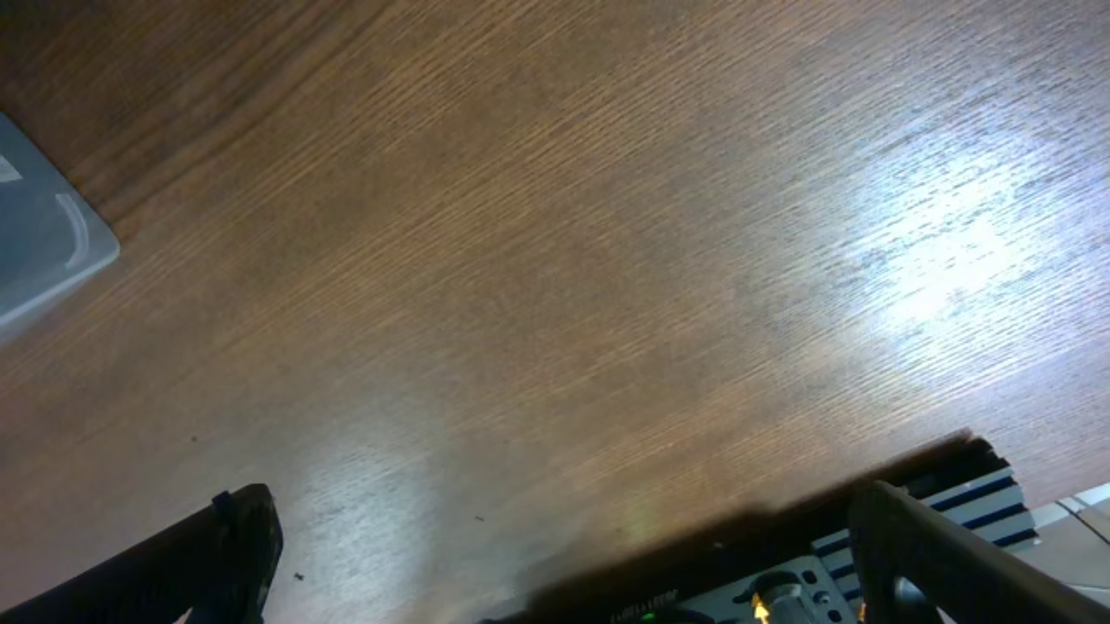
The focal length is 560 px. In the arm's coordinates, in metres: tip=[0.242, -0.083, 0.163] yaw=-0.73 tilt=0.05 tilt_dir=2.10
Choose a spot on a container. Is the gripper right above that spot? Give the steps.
Container: at (35, 243)
Spot straight below the gripper: (569, 233)
Error right in the image: about -0.243 m
Error up in the image: about -0.004 m
Image right, in the arm's axes = (cos(yaw), sin(yaw)) = (cos(-0.73), sin(-0.73)) = (0.745, -0.667)
Image up, in the arm's axes = (-sin(yaw), cos(yaw)) = (0.667, 0.745)
Move = error right * image right + error up * image up = -0.243 * (0.745, -0.667) + (-0.004) * (0.667, 0.745) = (-0.184, 0.159) m
Goal = tip + move = (0.242, -0.083) + (-0.184, 0.159) = (0.058, 0.076) m
Distance to move = sqrt((-0.184)^2 + 0.159^2) = 0.243 m
Lined up (within 0.02 m)? 0.243 >= 0.02, so no
